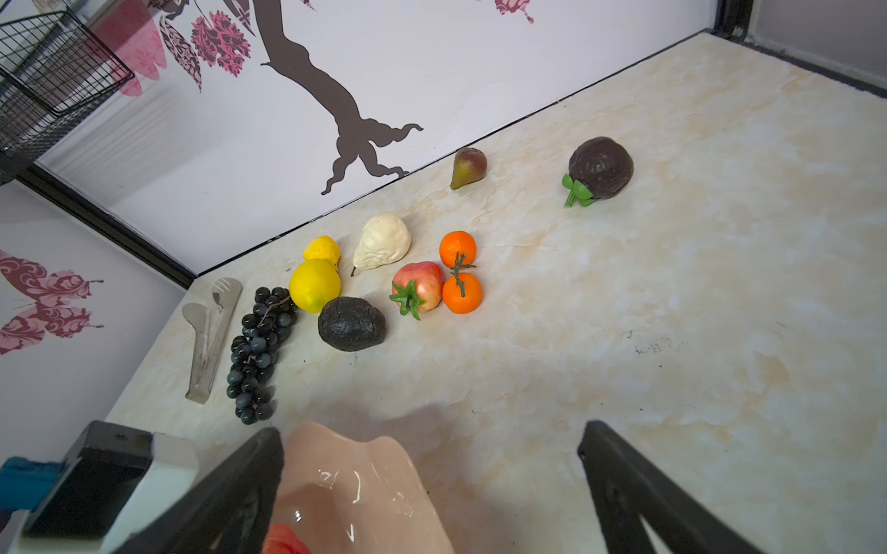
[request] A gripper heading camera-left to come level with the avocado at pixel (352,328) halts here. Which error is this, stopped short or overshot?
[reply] Stopped short.
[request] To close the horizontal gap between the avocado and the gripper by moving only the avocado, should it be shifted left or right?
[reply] Right.
